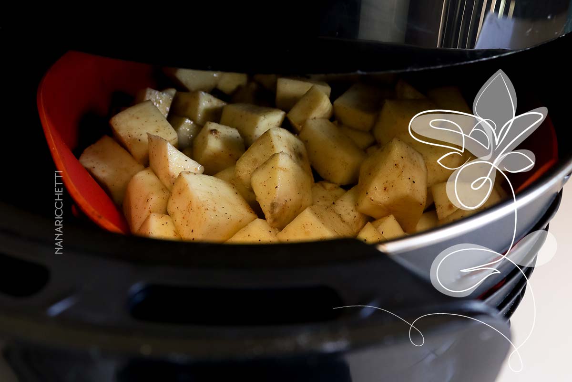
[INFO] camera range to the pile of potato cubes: 0.253 metres.
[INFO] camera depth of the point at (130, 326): 0.175 metres.
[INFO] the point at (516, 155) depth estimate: 0.269 metres.
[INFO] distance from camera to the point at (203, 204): 0.246 metres.
